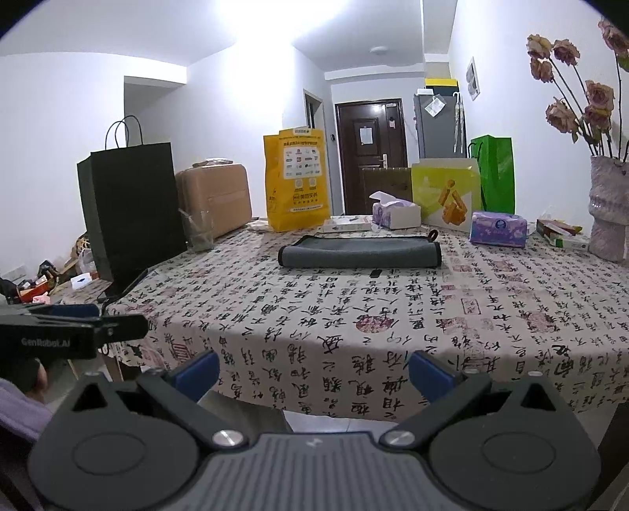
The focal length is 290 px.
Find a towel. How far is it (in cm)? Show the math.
Pixel: (360, 252)
Edge pixels: (277, 254), (440, 248)
Size in pixels = √((440 - 277)² + (254 - 248)²) = 163 px
Actual size ≈ 29.5 cm
Depth = focal length × actual size / size in pixels = 290 × 29.5 / 163 = 52.5 cm
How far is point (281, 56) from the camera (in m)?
2.723
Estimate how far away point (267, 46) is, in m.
2.552
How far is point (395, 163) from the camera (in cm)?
466.4
